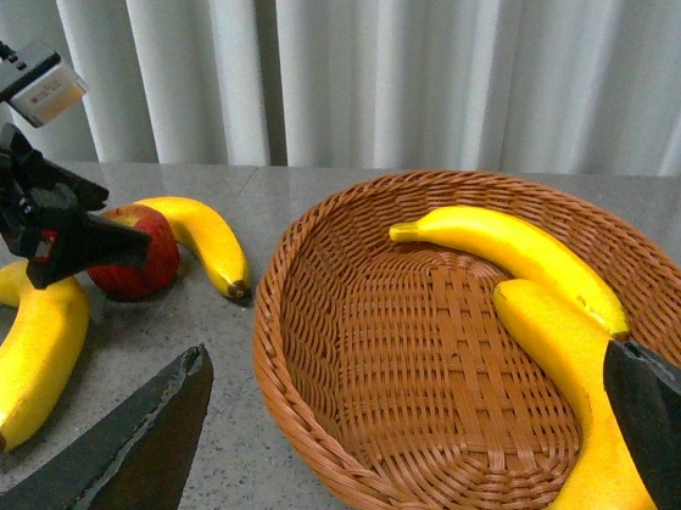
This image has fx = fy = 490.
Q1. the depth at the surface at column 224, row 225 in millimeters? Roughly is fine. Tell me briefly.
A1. 414mm from the camera.

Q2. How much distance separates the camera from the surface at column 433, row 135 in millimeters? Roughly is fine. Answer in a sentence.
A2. It's roughly 642mm from the lens.

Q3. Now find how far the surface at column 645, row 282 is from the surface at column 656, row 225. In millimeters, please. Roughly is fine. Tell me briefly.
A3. roughly 223mm

